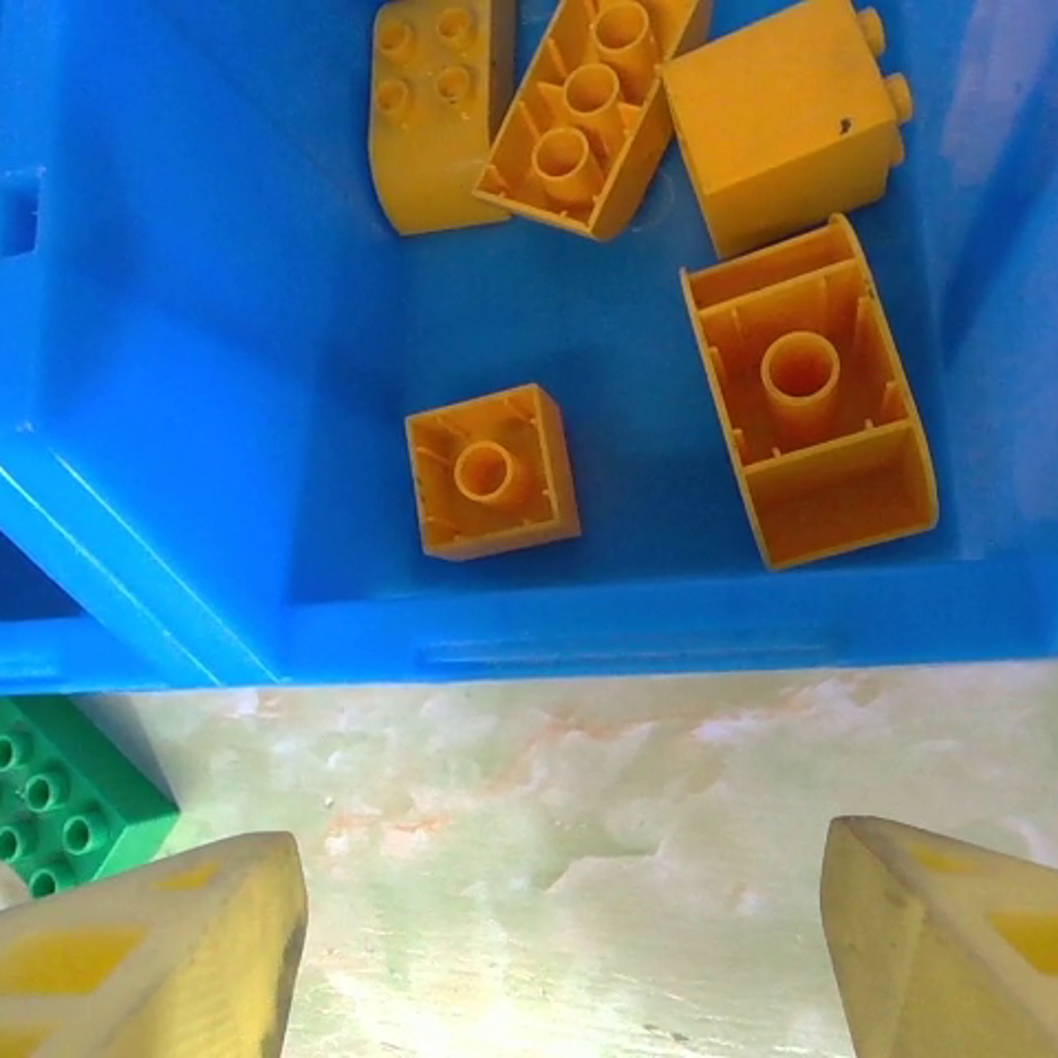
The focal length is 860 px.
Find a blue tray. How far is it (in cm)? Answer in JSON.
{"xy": [184, 336], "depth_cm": 14.2}
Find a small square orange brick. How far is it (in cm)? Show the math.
Position in the image: (492, 483)
Endpoints: (475, 399), (505, 550)
Span in the image = √((505 - 475)² + (550 - 399)²) = 154 px
Actual span ≈ 3.4 cm
Depth = focal length × actual span / span in the image = 860 × 3.4 / 154 = 19.0 cm
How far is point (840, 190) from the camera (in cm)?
18.2
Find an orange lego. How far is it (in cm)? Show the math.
Position in the image: (827, 441)
Endpoints: (761, 251), (860, 548)
Span in the image = √((860 - 761)² + (548 - 251)²) = 313 px
Actual span ≈ 6.1 cm
Depth = focal length × actual span / span in the image = 860 × 6.1 / 313 = 16.8 cm
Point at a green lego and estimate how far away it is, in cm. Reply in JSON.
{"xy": [67, 814], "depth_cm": 21.4}
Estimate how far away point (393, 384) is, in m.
0.212
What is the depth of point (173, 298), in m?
0.140
